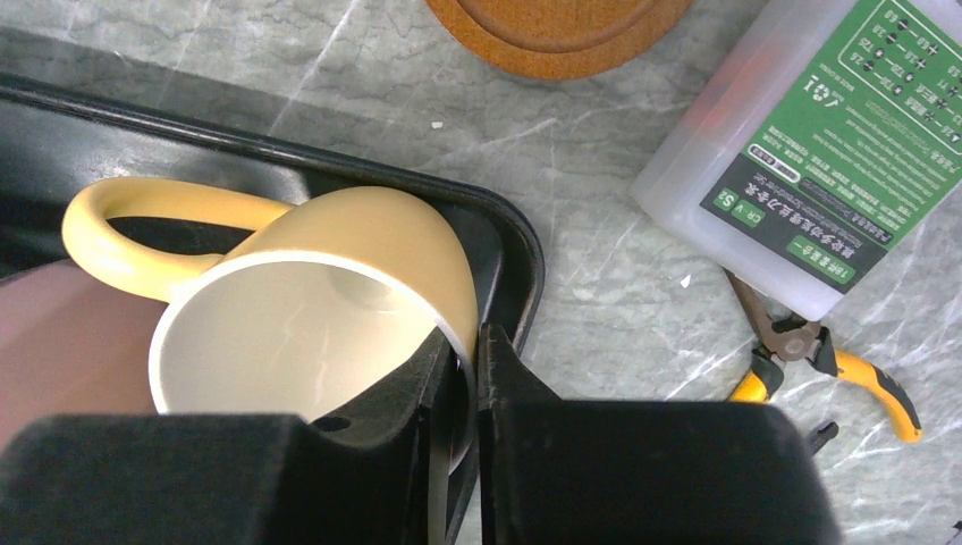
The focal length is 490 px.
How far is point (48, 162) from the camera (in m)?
0.195
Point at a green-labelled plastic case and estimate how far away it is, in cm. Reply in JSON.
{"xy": [817, 149], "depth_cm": 16.2}
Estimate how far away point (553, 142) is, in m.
0.201
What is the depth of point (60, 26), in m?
0.174
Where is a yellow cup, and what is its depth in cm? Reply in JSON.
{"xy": [376, 239], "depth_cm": 12.2}
